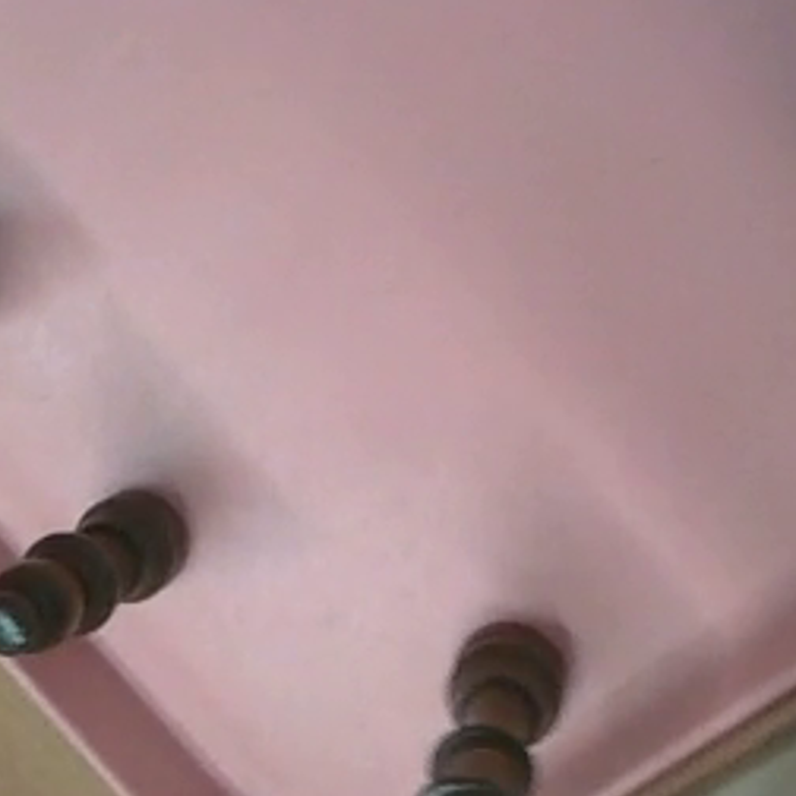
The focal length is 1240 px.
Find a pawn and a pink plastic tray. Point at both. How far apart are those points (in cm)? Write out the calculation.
Pawn: at (127, 544), depth ≈ 17.9 cm
Pink plastic tray: at (642, 213), depth ≈ 16.0 cm
Gap across the image ≈ 8.2 cm
Depth gap = 17.9 - 16.0 = 1.9 cm
Total distance = sqrt(gap across the image^2 + depth gap^2) = sqrt(8.2^2 + 1.9^2) = 8.4 cm
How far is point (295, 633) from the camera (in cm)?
19.1
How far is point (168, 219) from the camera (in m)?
0.18
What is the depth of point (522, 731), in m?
0.16
